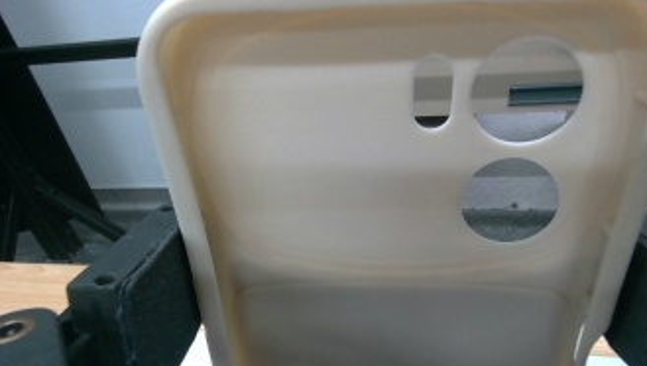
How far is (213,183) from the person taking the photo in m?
0.075

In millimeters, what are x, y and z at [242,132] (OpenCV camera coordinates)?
(-13, -8, 71)

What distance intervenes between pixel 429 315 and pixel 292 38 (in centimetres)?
5.6

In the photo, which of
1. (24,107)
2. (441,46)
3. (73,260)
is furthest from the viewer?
(73,260)

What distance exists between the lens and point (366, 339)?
8.5 cm

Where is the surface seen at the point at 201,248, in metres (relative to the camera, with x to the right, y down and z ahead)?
(-0.021, 0.012, 0.077)

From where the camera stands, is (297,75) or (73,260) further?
(73,260)

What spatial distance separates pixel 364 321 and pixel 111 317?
44 millimetres

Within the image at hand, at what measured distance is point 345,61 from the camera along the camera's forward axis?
64 mm

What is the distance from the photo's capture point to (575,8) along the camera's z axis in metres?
0.057

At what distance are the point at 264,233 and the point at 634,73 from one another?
0.063 m

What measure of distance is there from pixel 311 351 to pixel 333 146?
0.045 m

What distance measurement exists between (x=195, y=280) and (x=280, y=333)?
0.020 metres

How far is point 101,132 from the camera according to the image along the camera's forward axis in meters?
1.631

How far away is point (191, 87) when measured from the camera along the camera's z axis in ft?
0.221

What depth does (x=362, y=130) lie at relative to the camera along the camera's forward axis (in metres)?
0.068

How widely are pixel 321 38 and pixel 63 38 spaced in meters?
1.643

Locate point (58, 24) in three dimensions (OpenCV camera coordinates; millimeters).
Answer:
(-829, -496, 1392)

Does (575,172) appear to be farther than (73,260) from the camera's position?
No

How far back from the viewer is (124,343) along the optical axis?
6.7 centimetres

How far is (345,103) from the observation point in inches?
2.62

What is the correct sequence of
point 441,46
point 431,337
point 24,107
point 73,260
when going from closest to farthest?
point 441,46 → point 431,337 → point 24,107 → point 73,260

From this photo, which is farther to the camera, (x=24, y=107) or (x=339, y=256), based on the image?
(x=24, y=107)
